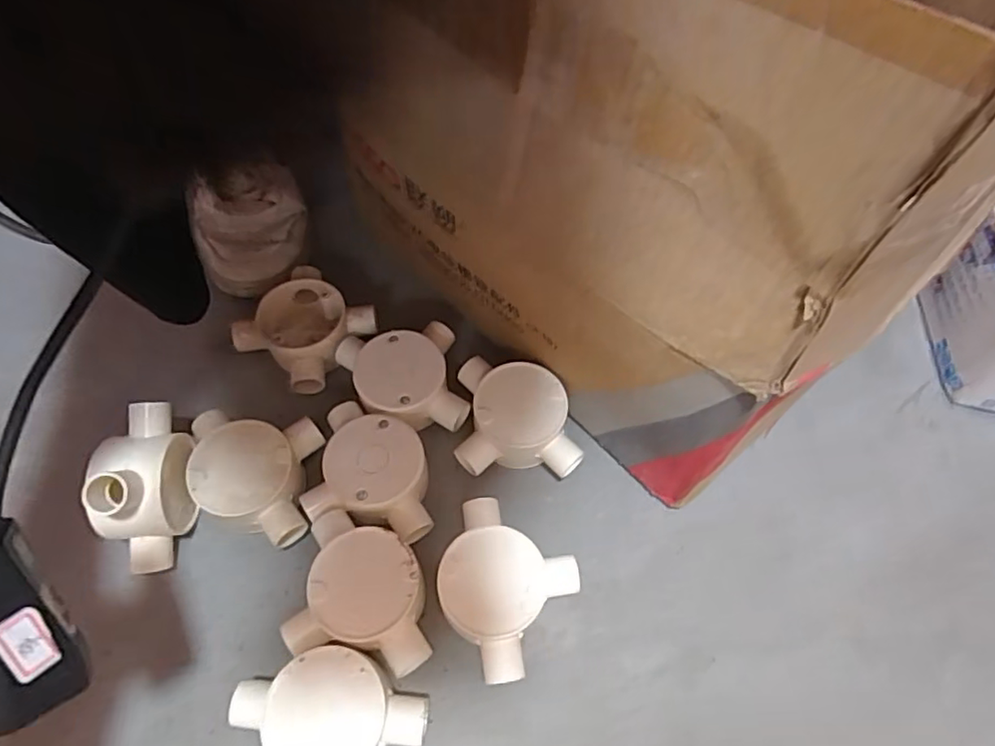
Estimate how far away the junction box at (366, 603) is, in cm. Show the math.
Endpoints: (320, 515), (408, 674)
Real size ≈ 11.1 cm
Size in the image = √((408 − 320)² + (674 − 515)²) = 182 px
Focal length ≈ 590 px
Depth = focal length × real size ÷ size in the image = 590 × 11.1 ÷ 182 = 36.0 cm
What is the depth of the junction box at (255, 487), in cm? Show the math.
Endpoints: (195, 443), (325, 443)
Real size ≈ 8.7 cm
Size in the image = 325 − 195 = 130 px
Depth = focal length × real size ÷ size in the image = 590 × 8.7 ÷ 130 = 39.5 cm
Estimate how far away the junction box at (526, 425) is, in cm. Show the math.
Endpoints: (454, 451), (582, 451)
Real size ≈ 9.2 cm
Size in the image = 582 − 454 = 128 px
Depth = focal length × real size ÷ size in the image = 590 × 9.2 ÷ 128 = 42.4 cm
